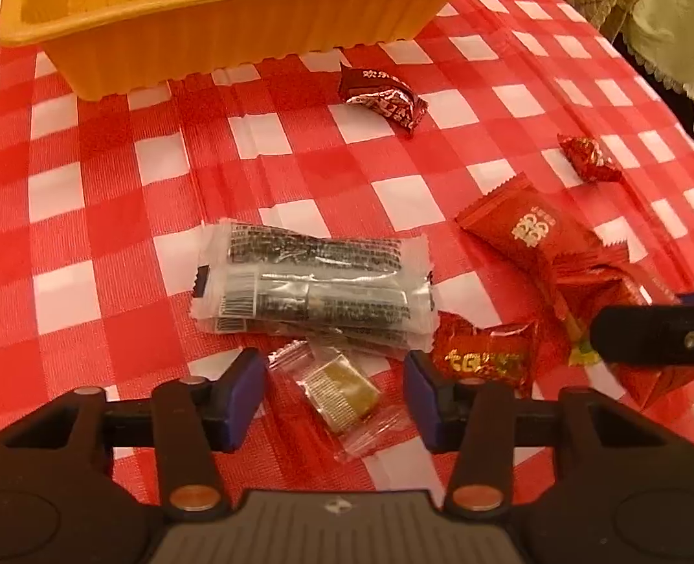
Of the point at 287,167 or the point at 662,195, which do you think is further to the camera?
the point at 662,195

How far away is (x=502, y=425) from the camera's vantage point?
3.27 inches

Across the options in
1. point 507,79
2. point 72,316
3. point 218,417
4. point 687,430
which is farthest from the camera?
point 507,79

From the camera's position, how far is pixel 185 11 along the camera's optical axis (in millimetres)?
185

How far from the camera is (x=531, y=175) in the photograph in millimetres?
247

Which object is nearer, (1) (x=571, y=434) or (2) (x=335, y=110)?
(1) (x=571, y=434)

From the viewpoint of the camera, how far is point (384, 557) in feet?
0.171

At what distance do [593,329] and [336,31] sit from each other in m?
0.211

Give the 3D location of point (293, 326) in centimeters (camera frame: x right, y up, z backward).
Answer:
(-1.9, -1.5, -16.8)

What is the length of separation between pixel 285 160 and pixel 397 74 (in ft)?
0.331

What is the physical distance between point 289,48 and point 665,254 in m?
0.250

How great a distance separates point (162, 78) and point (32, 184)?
88 mm

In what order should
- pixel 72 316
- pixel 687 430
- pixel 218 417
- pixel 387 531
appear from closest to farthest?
1. pixel 387 531
2. pixel 218 417
3. pixel 72 316
4. pixel 687 430

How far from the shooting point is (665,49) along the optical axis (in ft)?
4.693

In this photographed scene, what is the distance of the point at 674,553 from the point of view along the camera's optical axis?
4.3 cm

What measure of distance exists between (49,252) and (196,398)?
0.428 ft

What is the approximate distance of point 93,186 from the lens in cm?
19.7

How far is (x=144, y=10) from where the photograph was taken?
0.536 ft

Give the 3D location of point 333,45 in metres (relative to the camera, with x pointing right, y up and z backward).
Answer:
(-0.008, 0.141, -0.264)

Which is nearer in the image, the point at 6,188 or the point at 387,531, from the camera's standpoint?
the point at 387,531

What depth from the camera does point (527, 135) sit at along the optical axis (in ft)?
0.865

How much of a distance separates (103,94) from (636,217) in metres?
0.307

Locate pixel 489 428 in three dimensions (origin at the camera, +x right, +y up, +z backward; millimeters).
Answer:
(26, -27, -82)
